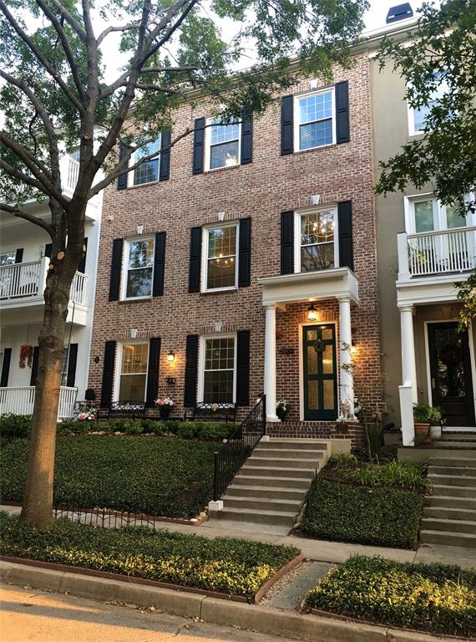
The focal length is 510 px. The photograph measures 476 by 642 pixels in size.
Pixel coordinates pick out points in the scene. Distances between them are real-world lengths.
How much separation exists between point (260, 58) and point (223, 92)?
105cm

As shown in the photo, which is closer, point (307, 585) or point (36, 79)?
point (307, 585)

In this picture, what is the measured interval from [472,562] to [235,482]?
430 cm

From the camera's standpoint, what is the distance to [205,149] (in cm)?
1516

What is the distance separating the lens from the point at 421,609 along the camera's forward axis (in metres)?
4.14

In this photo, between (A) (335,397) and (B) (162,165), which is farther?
(B) (162,165)

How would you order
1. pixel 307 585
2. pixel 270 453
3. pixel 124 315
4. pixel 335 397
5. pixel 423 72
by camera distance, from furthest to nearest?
pixel 124 315, pixel 335 397, pixel 270 453, pixel 423 72, pixel 307 585

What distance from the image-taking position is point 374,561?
17.8 feet

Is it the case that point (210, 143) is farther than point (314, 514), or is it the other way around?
point (210, 143)

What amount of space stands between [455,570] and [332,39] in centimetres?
888

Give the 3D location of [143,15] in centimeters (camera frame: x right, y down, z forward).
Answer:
(-155, -499, 839)

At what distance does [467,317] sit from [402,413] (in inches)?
114

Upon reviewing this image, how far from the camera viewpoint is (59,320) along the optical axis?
7242mm

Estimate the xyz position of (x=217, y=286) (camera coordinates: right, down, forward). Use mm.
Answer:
(-562, -952, 14094)

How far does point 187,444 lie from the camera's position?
1123 cm

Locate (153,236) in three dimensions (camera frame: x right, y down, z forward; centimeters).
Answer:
(-254, -254, 1536)

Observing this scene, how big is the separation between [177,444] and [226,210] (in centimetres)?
664

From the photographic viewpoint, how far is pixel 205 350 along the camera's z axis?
13906mm

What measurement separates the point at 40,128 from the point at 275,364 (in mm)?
7504

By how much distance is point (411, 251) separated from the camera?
11.2 metres

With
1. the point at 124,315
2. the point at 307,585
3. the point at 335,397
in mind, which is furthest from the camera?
the point at 124,315

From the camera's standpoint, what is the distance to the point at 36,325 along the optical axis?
53.0 ft

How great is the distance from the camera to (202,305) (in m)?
14.0
